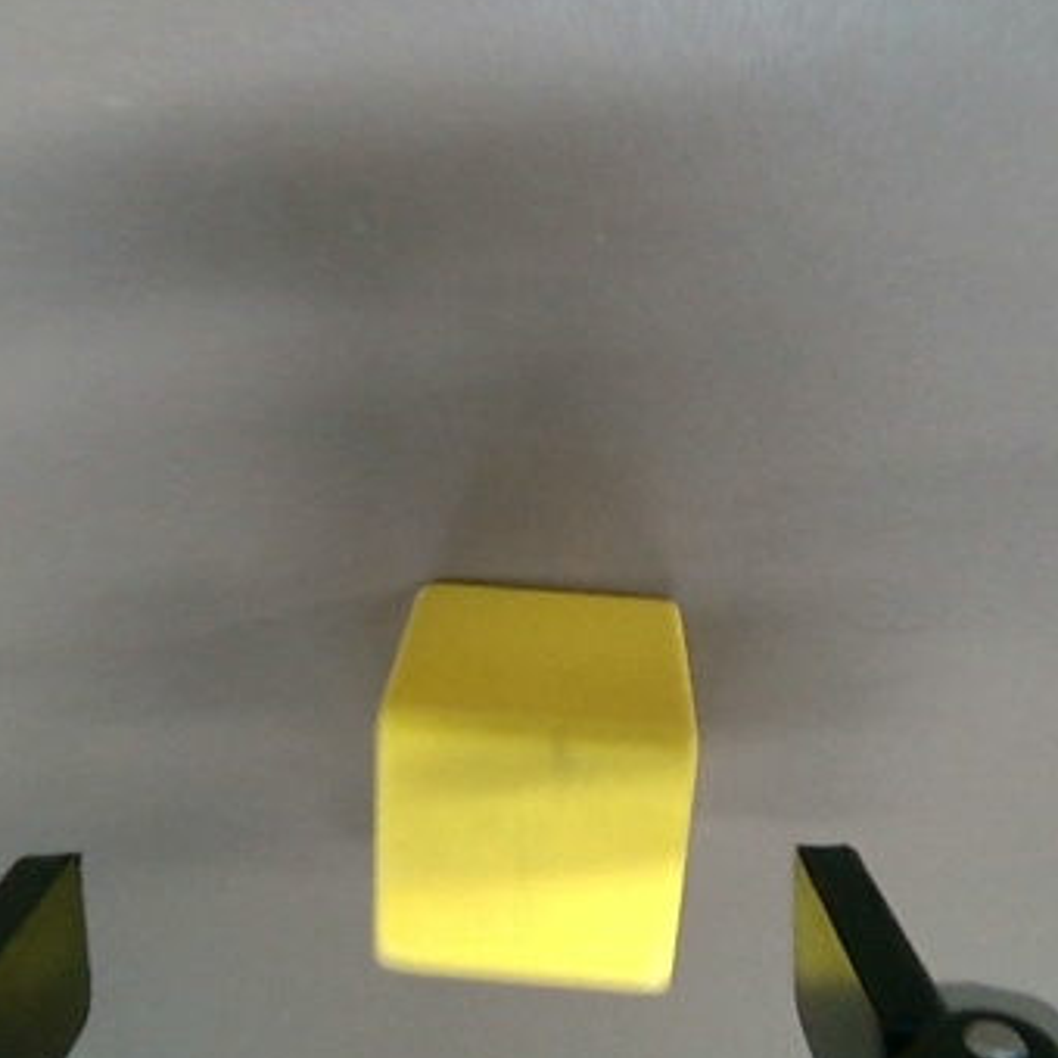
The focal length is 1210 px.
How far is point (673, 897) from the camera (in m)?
0.199
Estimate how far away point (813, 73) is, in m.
0.206
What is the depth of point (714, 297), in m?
0.218
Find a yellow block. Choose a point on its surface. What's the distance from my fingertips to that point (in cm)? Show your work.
Where the fingertips would meet: at (442, 872), depth ~ 16.4 cm
Yellow block: at (536, 748), depth ~ 19.3 cm
Forward = object depth - fingertip depth = 19.3 - 16.4 = 2.9 cm
Right of the fingertips ~ 1.3 cm
Down from the fingertips ~ -0.9 cm
Straight-line distance = sqrt(forward**2 + right**2 + down**2) = sqrt(2.9**2 + 1.3**2 + (-0.9)**2) = 3.3 cm
